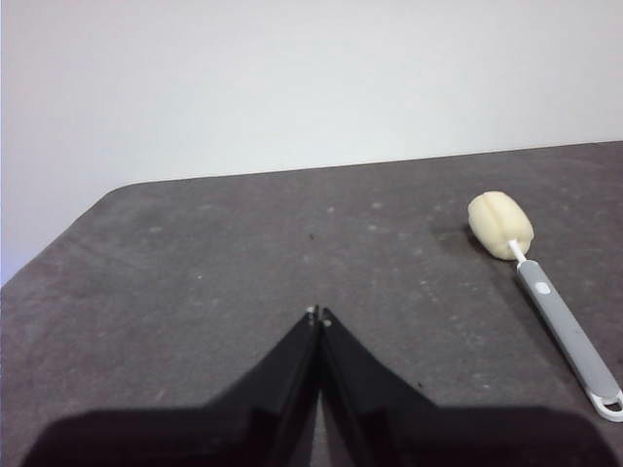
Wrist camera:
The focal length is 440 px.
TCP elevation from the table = 15 centimeters.
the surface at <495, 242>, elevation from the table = 2 centimeters.
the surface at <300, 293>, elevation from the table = 0 centimeters.
